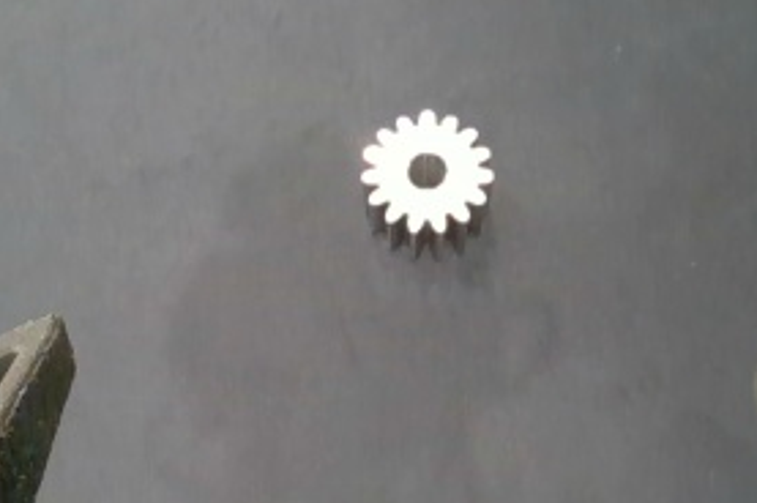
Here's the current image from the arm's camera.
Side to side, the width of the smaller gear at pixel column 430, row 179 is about 4.7 cm.
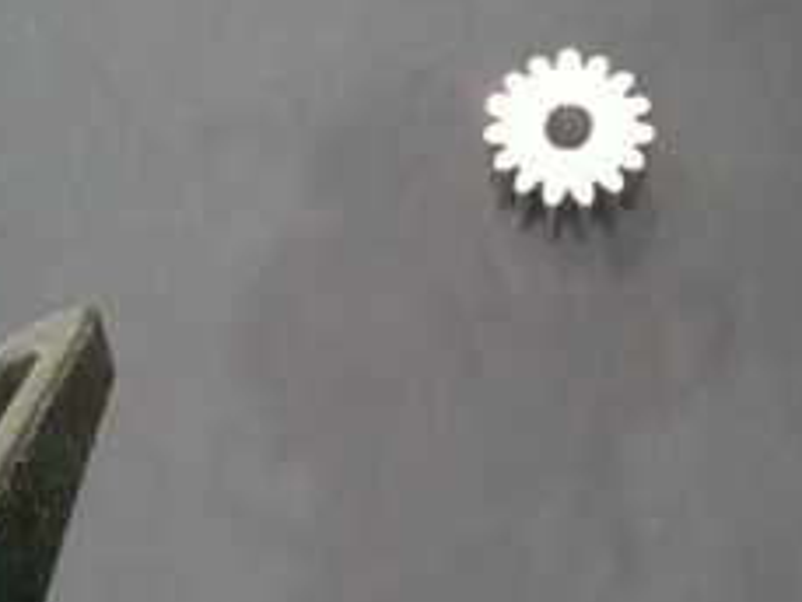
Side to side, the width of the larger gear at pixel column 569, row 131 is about 4.8 cm.
